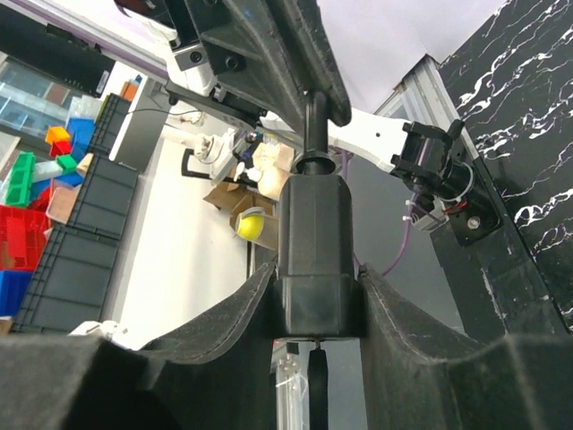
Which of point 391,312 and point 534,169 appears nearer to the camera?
point 391,312

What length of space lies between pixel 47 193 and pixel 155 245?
0.661 meters

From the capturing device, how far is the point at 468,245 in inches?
21.13

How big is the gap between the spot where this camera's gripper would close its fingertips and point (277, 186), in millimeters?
794

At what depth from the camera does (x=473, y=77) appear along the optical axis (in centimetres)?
63.6

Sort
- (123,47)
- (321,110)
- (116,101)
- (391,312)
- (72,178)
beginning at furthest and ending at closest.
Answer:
(116,101)
(72,178)
(123,47)
(321,110)
(391,312)

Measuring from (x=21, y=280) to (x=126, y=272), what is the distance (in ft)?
1.628

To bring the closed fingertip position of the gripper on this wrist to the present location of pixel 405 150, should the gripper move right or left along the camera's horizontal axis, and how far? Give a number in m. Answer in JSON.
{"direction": "right", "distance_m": 0.150}

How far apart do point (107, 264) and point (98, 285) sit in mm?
133

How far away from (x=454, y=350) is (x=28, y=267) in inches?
94.61

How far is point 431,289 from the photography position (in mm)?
567

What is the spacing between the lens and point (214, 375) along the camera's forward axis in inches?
2.48

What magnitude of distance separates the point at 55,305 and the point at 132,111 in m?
1.466

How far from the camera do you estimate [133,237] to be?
244.3cm

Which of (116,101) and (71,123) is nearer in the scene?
(71,123)

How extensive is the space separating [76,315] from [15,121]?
5.222 feet

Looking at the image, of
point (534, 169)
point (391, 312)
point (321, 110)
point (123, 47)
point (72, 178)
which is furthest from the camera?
point (72, 178)

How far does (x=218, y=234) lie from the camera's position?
9.225 ft

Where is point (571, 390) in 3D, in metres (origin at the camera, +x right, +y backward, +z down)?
(0.023, -0.029, 0.014)

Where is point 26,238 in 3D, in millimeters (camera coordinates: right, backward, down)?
(-1346, -2134, 124)

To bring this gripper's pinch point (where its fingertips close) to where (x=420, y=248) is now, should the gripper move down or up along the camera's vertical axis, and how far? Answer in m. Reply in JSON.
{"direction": "down", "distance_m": 0.036}

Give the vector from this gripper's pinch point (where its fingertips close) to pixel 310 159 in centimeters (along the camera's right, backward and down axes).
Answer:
(0.2, 1.4, -3.9)

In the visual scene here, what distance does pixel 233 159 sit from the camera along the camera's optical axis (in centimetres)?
144.2

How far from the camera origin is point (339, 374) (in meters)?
0.681

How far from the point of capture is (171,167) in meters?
2.914

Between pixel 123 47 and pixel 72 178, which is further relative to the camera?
pixel 72 178

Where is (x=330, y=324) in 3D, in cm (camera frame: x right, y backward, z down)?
(1.2, -10.5, 3.0)
